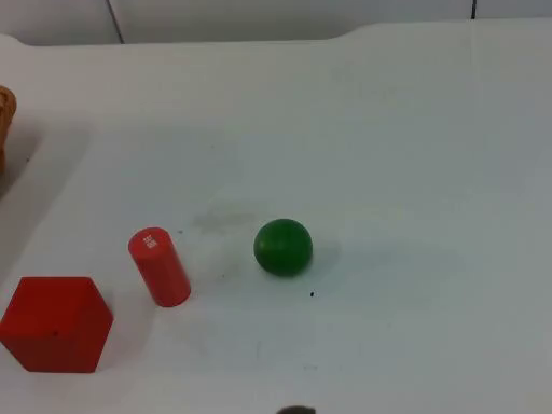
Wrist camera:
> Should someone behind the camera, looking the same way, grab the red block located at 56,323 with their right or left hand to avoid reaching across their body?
left
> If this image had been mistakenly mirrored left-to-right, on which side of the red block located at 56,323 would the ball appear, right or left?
left
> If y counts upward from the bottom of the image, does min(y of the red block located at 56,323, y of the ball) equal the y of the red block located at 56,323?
yes
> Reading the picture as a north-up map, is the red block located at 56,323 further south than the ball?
yes
